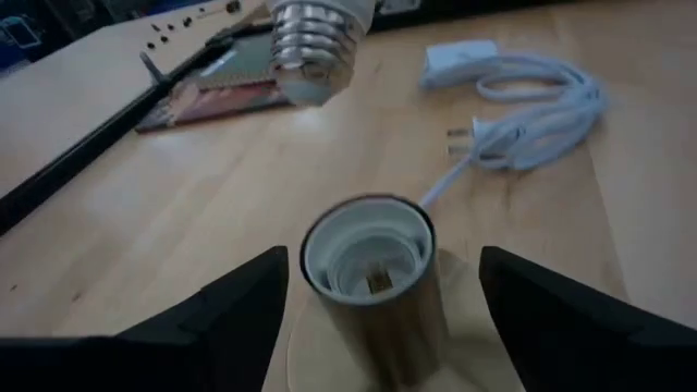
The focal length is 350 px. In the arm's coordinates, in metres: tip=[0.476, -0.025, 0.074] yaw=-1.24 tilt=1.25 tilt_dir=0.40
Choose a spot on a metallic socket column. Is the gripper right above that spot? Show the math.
Metallic socket column: pixel (368, 244)
Going straight down, the gripper lands at: (388, 281)
Gap right in the image ≈ -0.005 m
Gap up in the image ≈ 0.010 m
Image right, in the arm's axes = (cos(yaw), sin(yaw)) = (cos(-1.24), sin(-1.24)) = (0.325, -0.946)
Image up, in the arm's axes = (-sin(yaw), cos(yaw)) = (0.946, 0.325)
Move = gap right × image right + gap up × image up = -0.005 × (0.325, -0.946) + 0.010 × (0.946, 0.325) = (0.008, 0.008) m
Goal = tip + move = (0.476, -0.025) + (0.008, 0.008) = (0.484, -0.017) m
Distance to move = √(0.008² + 0.008²) = 0.011 m
Lined up (within 0.02 m)? 0.011 < 0.02, so yes
